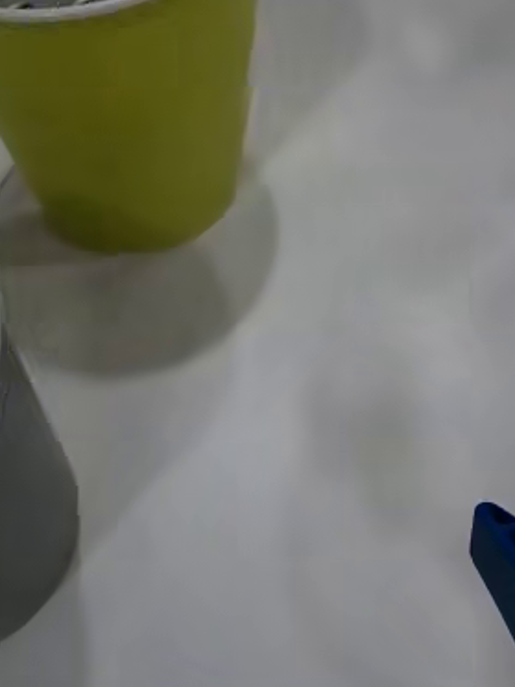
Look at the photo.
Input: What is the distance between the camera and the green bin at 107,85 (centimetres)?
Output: It's 35.7 centimetres away.
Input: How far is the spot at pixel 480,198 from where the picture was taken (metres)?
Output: Maybe 0.533 metres.
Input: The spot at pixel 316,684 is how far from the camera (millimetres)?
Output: About 396 millimetres.
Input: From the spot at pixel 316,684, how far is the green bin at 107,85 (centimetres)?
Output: Just about 33.3 centimetres.
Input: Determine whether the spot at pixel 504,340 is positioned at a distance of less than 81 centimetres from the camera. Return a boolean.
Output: true
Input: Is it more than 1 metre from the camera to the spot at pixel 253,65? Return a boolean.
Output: false
